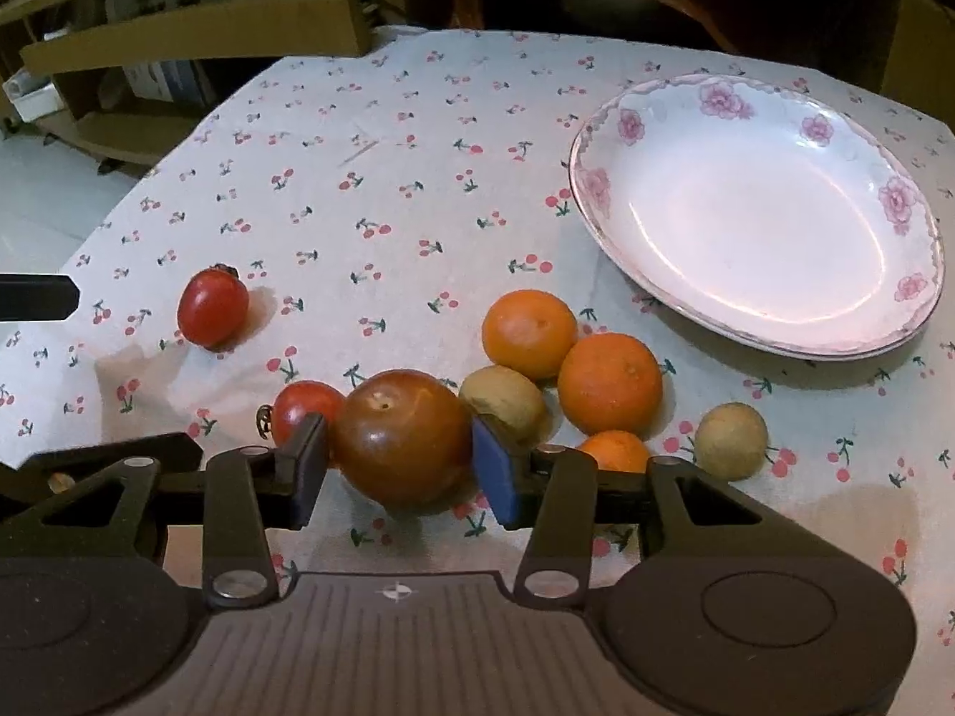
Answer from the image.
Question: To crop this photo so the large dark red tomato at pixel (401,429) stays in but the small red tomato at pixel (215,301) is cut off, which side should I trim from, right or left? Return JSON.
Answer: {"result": "left"}

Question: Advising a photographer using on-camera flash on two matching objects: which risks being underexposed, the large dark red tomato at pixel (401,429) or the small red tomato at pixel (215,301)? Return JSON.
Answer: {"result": "the small red tomato"}

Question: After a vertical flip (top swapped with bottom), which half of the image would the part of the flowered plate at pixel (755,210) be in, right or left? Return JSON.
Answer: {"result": "right"}

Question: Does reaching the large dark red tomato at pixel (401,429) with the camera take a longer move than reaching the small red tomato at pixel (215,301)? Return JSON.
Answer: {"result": "no"}

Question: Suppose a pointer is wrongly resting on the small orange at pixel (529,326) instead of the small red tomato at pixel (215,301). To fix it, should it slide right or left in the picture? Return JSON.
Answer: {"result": "left"}

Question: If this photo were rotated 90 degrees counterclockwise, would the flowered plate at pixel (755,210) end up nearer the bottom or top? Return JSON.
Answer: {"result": "top"}

